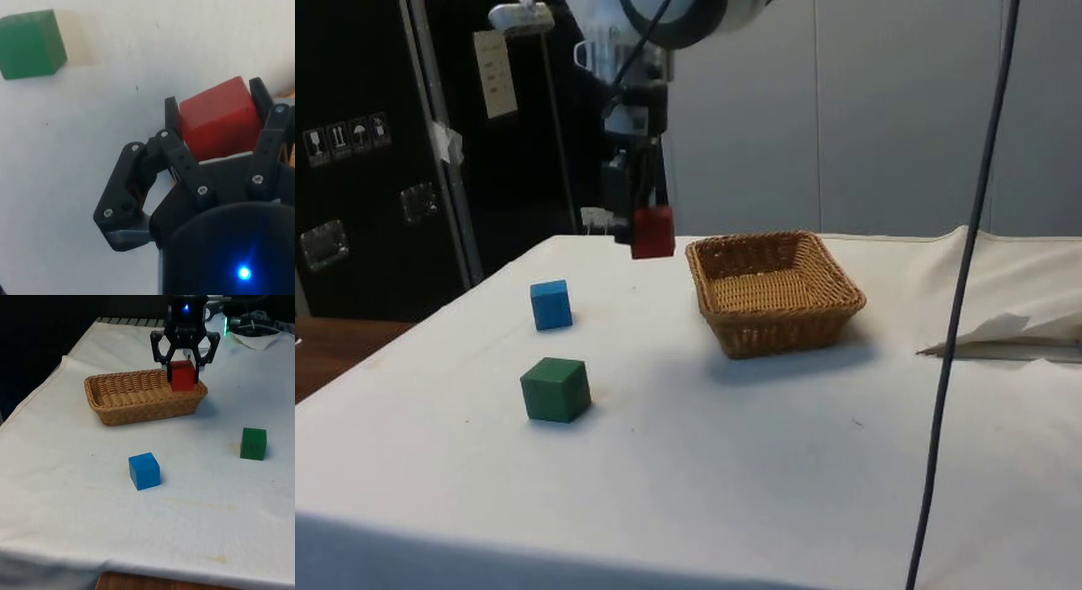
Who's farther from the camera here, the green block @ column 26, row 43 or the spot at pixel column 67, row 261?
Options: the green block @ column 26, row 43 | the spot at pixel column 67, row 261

the spot at pixel column 67, row 261

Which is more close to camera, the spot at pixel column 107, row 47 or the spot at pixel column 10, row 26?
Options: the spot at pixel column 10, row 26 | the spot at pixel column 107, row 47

the spot at pixel column 10, row 26

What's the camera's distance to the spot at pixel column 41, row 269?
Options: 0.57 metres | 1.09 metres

0.57 metres

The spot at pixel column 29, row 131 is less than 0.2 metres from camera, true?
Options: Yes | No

No

